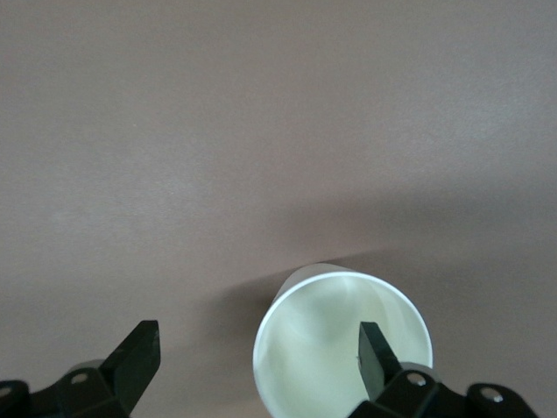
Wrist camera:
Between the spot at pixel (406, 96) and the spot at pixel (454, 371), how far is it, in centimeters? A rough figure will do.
19
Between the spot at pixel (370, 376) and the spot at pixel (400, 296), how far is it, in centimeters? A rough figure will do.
4
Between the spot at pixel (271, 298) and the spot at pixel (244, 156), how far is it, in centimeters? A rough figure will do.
10
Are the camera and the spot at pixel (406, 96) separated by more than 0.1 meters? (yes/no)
Yes
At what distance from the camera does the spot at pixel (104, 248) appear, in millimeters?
228
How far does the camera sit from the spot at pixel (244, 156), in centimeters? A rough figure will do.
23
